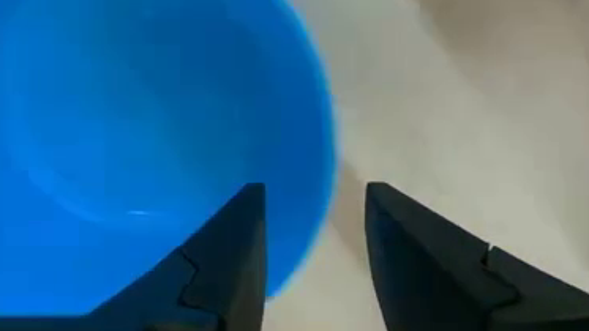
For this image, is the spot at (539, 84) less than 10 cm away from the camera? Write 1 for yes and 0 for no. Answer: 0
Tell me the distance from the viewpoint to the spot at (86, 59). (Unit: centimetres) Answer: 15.8 cm
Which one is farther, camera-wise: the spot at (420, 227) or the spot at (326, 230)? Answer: the spot at (326, 230)
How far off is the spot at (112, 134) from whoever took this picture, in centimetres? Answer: 16.6 cm
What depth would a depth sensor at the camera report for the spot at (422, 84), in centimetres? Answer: 16.1 cm
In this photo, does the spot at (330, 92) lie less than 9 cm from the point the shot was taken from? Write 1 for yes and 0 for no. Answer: 0
